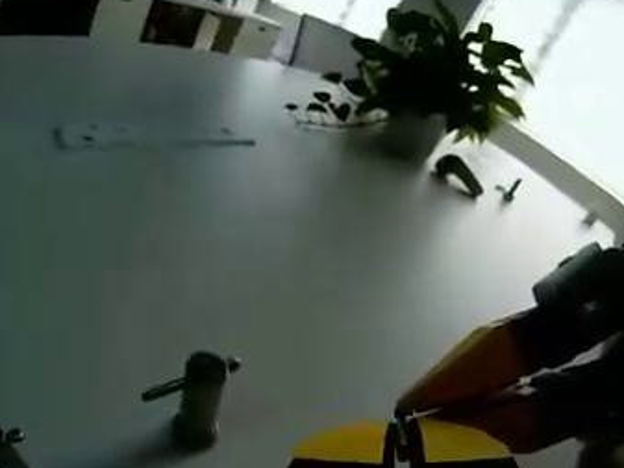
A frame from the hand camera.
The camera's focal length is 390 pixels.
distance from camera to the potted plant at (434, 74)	28.8in
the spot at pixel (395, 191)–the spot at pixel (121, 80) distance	20.6in
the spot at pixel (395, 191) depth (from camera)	25.0in
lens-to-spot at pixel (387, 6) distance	108.8in
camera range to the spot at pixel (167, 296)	10.8in
